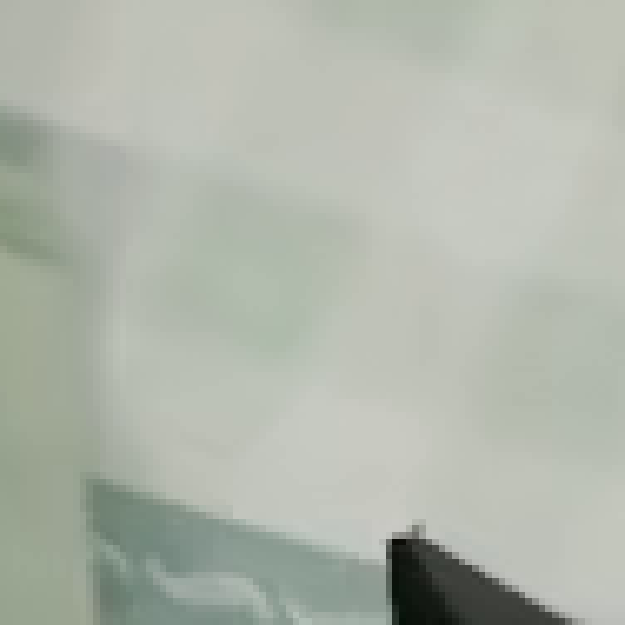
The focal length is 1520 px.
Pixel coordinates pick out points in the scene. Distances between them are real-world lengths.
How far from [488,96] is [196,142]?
0.067 metres

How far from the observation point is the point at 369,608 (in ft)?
1.226

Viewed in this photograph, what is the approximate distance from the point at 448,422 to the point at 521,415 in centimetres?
1.7

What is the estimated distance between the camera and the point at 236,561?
14.43 inches

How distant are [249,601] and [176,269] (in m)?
0.083

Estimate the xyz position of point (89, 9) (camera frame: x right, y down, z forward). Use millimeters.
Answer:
(-50, -68, 339)

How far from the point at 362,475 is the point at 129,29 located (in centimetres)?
11.8

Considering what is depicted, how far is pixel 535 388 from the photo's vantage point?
0.367 metres

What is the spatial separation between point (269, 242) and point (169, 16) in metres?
0.056

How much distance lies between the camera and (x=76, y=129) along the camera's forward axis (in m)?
0.342

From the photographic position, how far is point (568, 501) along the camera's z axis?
1.226 ft

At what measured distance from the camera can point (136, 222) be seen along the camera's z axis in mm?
348

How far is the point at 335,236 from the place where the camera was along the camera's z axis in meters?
0.354

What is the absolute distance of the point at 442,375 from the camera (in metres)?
0.363

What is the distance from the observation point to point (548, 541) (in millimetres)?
375

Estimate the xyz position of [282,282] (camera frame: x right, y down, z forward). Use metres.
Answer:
(-0.007, -0.007, 0.354)

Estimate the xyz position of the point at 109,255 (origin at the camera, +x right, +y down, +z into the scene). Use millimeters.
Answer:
(-47, -13, 348)

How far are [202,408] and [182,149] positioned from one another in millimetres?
61
